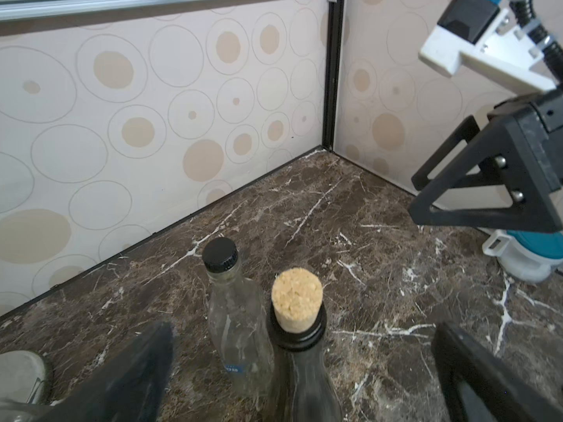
how wide would u say the cork located at (296, 289) is
In centimetres, please. Format: JSON
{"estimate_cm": 2.1}
Depth-wise, the cork located at (296, 289) or the black cap located at (220, 250): which comes first? Format: JSON
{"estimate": "cork"}
